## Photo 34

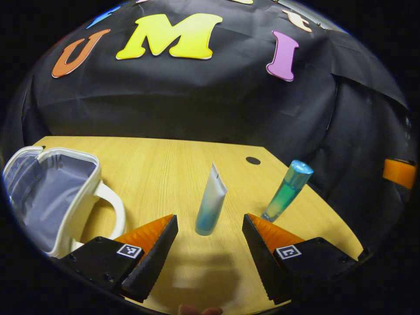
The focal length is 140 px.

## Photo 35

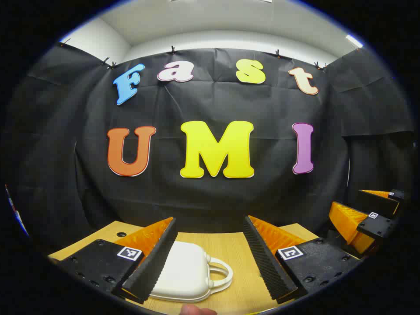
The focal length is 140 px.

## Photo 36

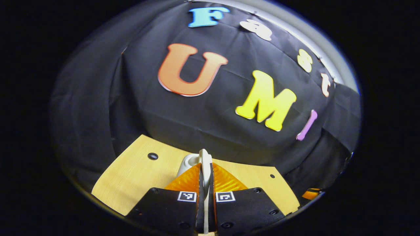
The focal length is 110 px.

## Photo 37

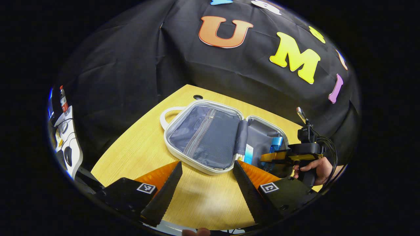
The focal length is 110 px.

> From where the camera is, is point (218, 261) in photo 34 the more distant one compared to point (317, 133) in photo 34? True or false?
False
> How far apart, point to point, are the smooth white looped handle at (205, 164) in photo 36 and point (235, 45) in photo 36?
0.602 metres
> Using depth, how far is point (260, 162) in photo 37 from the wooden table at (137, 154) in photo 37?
0.390 metres
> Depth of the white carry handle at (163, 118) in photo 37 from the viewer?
0.306 metres
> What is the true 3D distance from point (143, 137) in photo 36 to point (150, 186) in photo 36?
0.328 metres
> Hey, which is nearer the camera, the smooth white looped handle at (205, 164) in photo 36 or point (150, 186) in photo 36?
The smooth white looped handle at (205, 164) in photo 36
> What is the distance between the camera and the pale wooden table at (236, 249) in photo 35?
0.465 metres
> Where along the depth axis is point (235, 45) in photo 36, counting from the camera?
0.410 metres
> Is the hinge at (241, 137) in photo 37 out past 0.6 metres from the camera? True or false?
False
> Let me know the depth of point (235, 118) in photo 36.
0.533 metres
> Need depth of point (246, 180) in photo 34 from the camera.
0.359 metres
